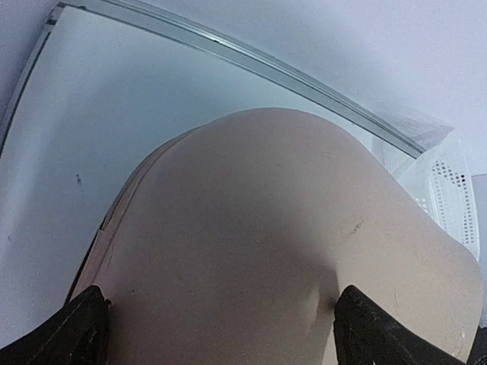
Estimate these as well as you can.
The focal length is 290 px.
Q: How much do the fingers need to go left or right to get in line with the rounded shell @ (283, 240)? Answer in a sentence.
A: It comes to 24 millimetres right.
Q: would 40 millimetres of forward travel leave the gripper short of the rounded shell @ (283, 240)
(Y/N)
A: N
